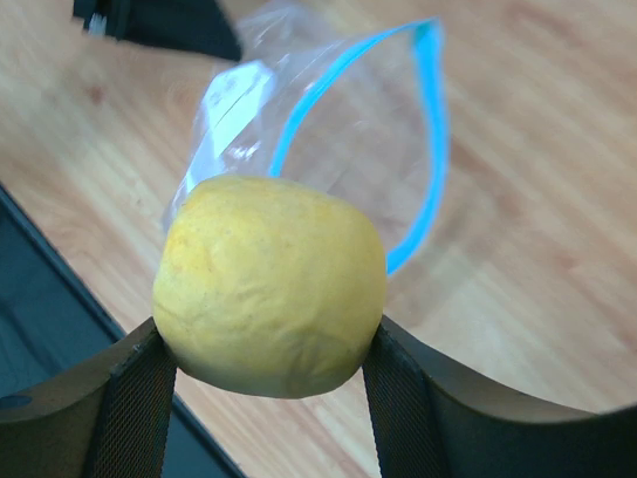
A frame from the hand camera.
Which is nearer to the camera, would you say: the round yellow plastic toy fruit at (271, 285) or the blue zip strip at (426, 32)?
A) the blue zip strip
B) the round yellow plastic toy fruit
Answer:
B
